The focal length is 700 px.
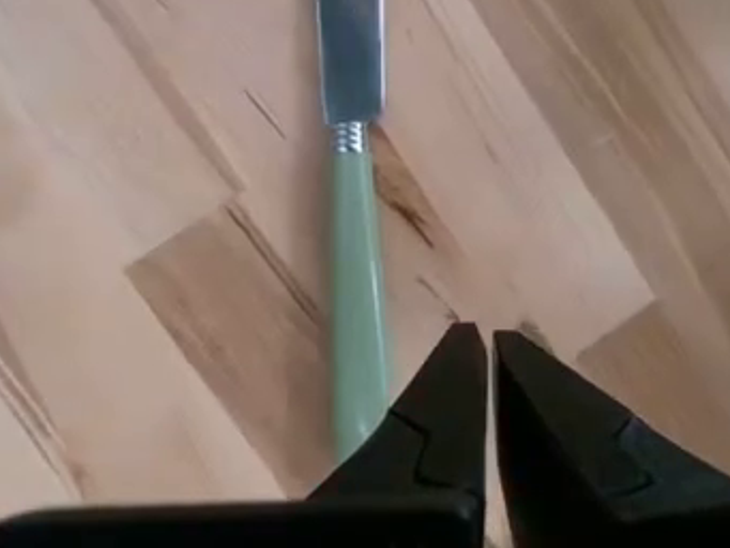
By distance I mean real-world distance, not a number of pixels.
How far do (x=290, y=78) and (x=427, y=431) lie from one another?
0.521 feet

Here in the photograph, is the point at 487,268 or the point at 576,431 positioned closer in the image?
the point at 576,431

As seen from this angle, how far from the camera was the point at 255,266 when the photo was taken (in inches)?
8.47

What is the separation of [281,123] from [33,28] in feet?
0.249

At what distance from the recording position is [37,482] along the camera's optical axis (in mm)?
223

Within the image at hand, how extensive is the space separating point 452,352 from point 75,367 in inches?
6.31

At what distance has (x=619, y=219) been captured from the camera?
21.3 cm

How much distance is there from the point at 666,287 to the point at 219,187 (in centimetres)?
14.3

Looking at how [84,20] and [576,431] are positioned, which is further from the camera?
[84,20]

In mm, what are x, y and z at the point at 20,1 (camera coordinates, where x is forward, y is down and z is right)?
(207, -79, -99)

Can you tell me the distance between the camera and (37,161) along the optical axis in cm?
21.2

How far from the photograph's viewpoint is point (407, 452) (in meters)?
0.067

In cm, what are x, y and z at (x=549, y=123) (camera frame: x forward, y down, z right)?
(21.0, -4.7, 5.8)

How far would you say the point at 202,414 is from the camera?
22.0cm

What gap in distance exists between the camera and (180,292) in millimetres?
216

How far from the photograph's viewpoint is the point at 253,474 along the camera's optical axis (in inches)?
8.77

